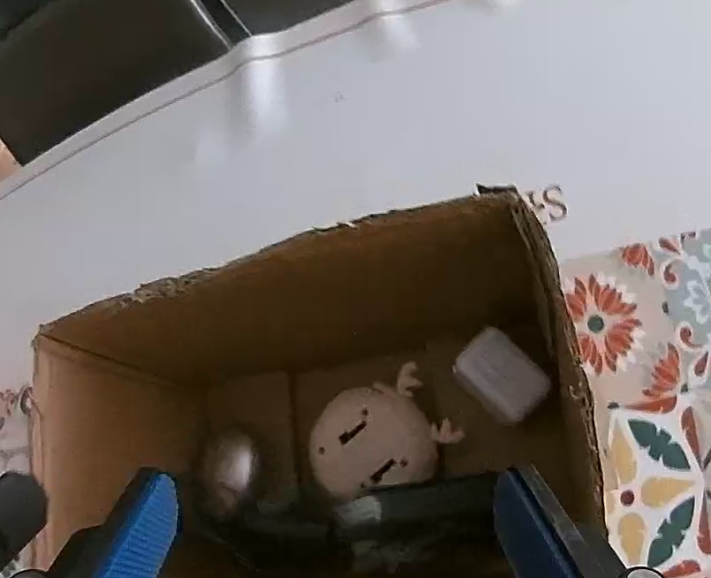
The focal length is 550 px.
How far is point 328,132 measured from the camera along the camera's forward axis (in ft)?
1.34

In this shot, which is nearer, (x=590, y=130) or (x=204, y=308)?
(x=204, y=308)

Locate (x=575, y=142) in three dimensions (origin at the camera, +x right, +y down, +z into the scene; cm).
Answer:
(14.4, -9.8, 32.9)

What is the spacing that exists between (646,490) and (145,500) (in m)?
0.26

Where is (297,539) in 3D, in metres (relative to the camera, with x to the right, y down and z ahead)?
(-0.031, 0.136, 0.274)

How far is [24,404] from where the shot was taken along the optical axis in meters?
0.44

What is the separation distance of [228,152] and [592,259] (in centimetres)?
30.1

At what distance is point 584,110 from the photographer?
335mm

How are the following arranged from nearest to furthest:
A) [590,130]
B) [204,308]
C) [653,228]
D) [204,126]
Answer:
[204,308], [653,228], [590,130], [204,126]

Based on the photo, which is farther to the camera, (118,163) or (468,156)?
(118,163)

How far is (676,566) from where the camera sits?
22.5 centimetres

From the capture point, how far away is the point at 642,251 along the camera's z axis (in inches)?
11.44

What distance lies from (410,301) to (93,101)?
519 millimetres

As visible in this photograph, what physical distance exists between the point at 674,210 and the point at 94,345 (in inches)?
13.36

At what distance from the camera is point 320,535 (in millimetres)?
271

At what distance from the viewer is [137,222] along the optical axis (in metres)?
0.46

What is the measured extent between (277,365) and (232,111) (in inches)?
10.11

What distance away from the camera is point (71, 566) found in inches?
2.83

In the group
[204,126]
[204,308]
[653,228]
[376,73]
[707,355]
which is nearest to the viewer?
[204,308]

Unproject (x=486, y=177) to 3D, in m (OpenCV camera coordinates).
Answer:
(0.086, -0.074, 0.346)

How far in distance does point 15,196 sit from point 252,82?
1.163 feet

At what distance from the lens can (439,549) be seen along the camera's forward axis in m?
0.25

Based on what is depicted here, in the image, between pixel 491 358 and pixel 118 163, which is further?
pixel 118 163
